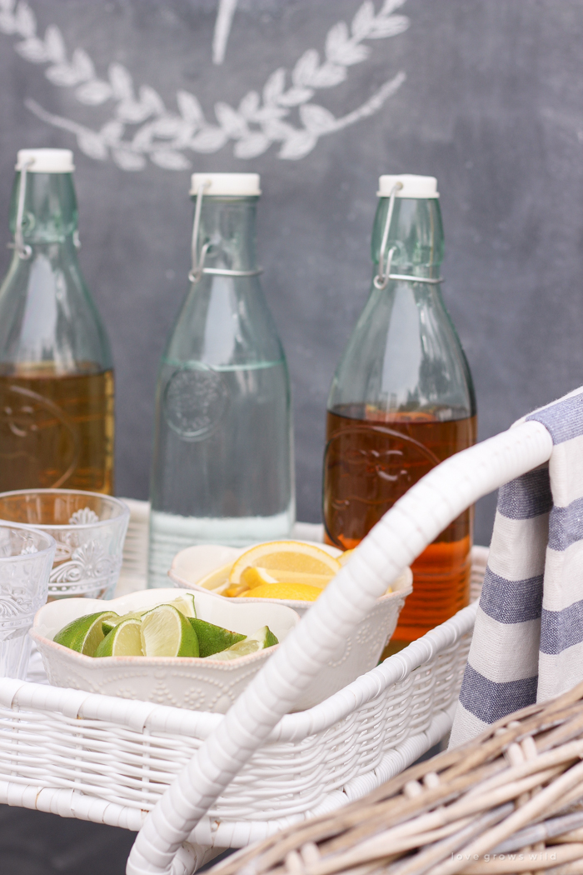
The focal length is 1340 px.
Would a 8 cm slot accommodate the bowl of lemon slice @ (296, 593) widthwise? Answer: No
i need the depth for the white ceramic bowl @ (159, 670)
Answer in a sentence. Answer: The distance between the lens and the white ceramic bowl @ (159, 670) is 66.5 cm.
From end to end, how long is the lemon slice @ (285, 560)? Answer in a sentence. Answer: Lengthwise, the lemon slice @ (285, 560) comes in at around 6.2 cm.
